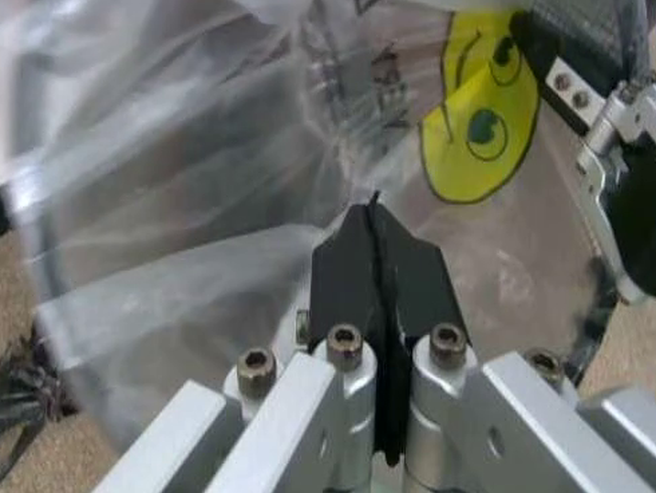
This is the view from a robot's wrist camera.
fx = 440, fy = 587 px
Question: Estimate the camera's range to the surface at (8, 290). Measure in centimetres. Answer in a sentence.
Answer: The surface at (8, 290) has a depth from the camera of 46.9 cm.

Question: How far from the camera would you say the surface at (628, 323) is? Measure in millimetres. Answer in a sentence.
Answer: In camera coordinates, the surface at (628, 323) has a depth of 579 mm.

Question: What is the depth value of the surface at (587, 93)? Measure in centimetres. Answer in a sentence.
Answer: The surface at (587, 93) lies at roughly 18.2 cm from the camera.

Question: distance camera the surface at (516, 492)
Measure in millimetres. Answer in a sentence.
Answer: Seen from the camera, the surface at (516, 492) lies at a depth of 74 mm.

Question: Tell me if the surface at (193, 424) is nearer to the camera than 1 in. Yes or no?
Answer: no

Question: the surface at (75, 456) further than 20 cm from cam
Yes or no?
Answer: yes

